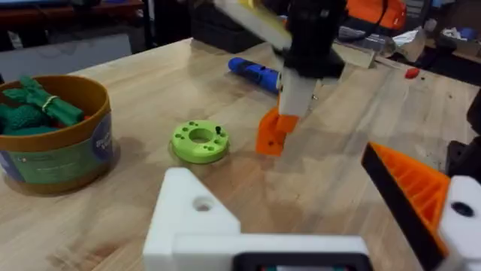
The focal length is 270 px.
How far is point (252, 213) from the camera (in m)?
0.347
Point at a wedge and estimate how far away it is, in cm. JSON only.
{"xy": [271, 132], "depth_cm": 38.4}
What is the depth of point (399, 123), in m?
0.564
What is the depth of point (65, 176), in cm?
32.5
